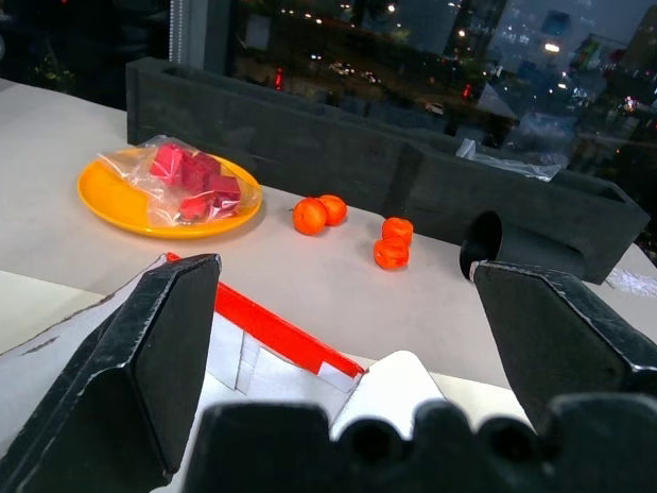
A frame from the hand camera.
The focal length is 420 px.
Camera-to-point at column 253, row 238 range? Round it. 46cm
What is the distance between the camera and the point at column 160, row 286? Round it. 7cm
In this picture, how far from the camera is the point at column 299, row 245? Round it. 47cm
What depth would a depth sensor at the camera report for the point at column 125, row 332? Round it. 6cm
